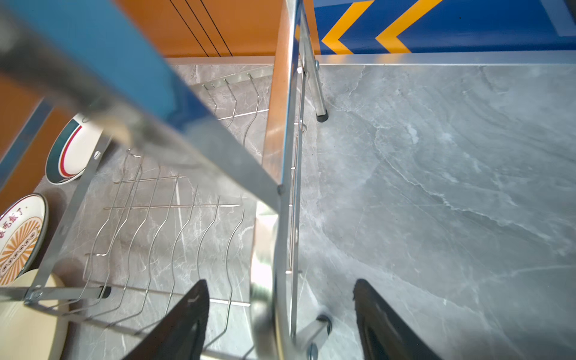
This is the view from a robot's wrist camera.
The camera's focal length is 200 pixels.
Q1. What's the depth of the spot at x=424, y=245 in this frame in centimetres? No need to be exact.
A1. 19 cm

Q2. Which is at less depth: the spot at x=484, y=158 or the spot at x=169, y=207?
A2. the spot at x=484, y=158

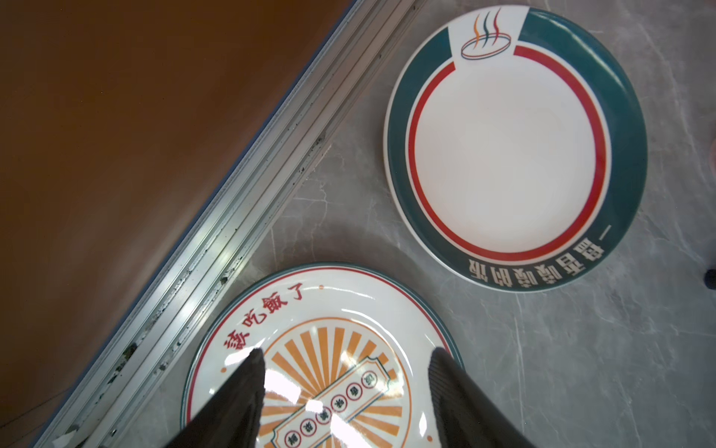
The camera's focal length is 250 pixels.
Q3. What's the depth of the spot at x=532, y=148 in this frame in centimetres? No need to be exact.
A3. 20 cm

